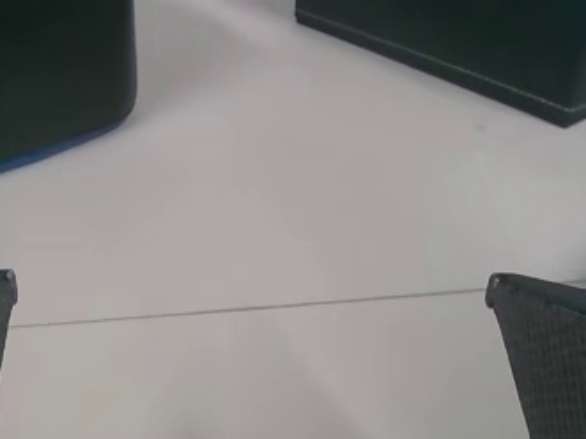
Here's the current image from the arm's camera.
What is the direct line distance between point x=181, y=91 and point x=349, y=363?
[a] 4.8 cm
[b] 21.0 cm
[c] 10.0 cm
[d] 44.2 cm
b

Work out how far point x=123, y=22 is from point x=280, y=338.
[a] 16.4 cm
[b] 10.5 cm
a

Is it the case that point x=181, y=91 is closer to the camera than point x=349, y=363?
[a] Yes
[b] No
b

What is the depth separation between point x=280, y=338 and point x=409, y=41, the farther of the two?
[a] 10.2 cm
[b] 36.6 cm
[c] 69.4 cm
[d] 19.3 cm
d

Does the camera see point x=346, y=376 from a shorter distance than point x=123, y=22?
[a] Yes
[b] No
a

